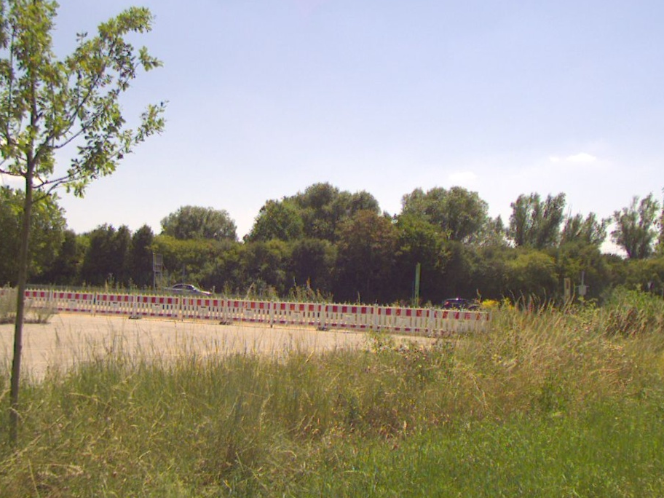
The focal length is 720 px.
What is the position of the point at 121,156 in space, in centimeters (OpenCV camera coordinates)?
(-161, -69, 542)

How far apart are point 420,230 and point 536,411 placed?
71692 mm

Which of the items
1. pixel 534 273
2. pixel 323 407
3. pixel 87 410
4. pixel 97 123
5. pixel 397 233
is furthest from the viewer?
pixel 534 273

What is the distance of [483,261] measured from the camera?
79.6 m

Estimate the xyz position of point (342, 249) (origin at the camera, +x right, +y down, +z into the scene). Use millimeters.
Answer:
(909, 65, 76812)

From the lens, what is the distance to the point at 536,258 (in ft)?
255

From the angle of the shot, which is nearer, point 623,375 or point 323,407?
point 323,407

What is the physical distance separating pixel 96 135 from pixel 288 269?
74774 millimetres

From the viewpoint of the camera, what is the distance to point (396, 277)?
259ft

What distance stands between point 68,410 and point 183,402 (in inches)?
43.0

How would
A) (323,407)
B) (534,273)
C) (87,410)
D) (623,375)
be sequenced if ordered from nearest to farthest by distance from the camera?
(87,410) → (323,407) → (623,375) → (534,273)

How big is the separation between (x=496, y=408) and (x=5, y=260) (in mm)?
44533

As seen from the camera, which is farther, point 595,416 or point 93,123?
point 595,416

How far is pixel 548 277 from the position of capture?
82538 mm

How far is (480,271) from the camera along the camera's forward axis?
8053 cm

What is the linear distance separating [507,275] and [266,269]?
83.3 ft

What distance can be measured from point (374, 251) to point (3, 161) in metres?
70.4

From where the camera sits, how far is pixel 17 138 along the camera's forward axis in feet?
16.7

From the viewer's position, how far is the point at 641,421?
7.65m

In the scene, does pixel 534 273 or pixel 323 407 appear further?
pixel 534 273

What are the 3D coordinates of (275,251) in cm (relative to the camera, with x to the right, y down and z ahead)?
(-628, 24, 7890)

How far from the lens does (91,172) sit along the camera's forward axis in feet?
17.6

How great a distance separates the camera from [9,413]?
20.0 ft
